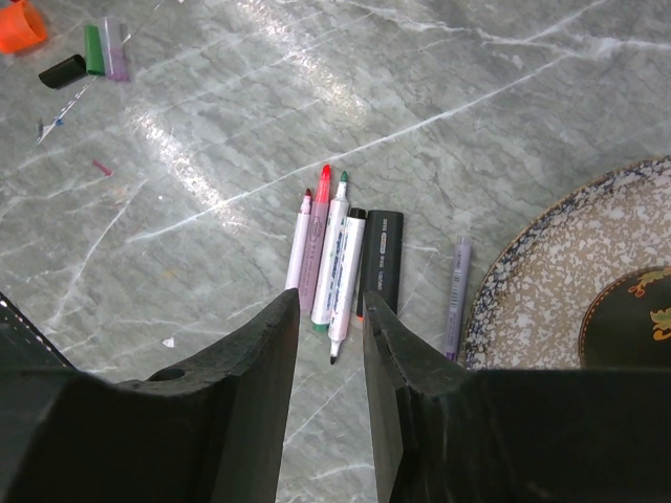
sensor-to-point (340, 128) distance - 281 millimeters
distance from camera to point (482, 28) - 267 millimeters
depth reading for point (525, 86) - 269 millimeters
depth reading for point (516, 255) - 264 millimeters
